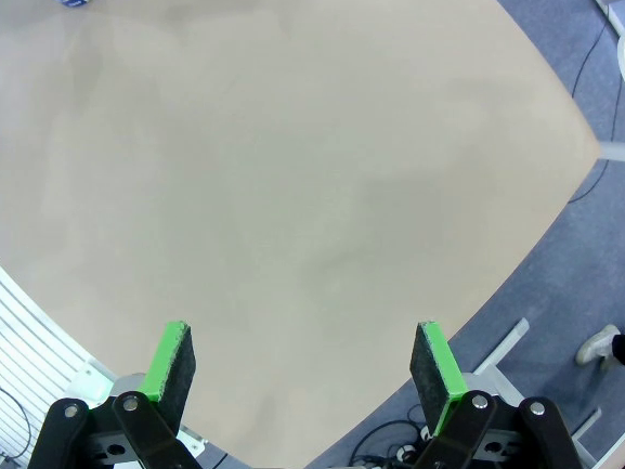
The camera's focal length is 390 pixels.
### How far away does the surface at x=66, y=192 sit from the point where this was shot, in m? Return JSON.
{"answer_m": 0.35}

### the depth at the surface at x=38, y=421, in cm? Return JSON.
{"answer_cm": 55}

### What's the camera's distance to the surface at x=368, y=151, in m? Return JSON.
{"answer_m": 0.37}

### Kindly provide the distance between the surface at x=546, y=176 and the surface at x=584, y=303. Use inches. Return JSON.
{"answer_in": 59}

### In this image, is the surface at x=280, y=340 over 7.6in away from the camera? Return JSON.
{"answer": true}

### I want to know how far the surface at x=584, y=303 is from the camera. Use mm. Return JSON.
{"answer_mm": 1475}

